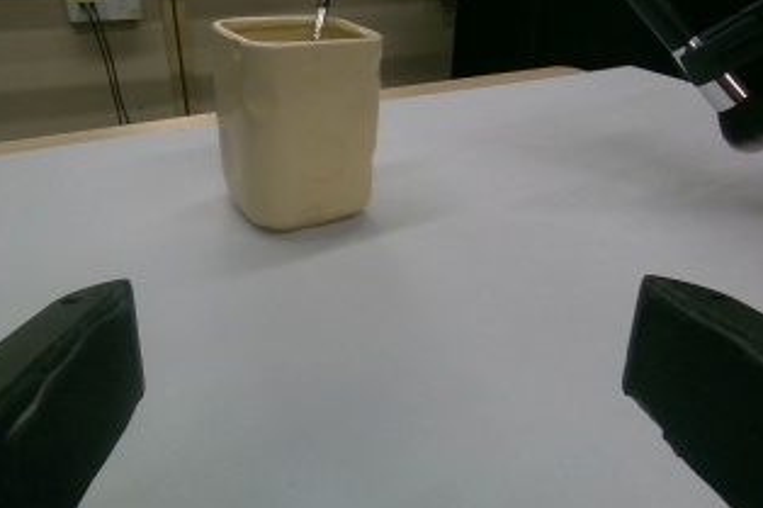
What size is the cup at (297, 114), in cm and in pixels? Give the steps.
Actual span ≈ 13.3 cm
Endpoints: (297, 18), (297, 227)
Apparent span = 227 - 18 = 209 px
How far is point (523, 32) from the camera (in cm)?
147.3
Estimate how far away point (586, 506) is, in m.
0.177
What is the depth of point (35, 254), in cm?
29.7
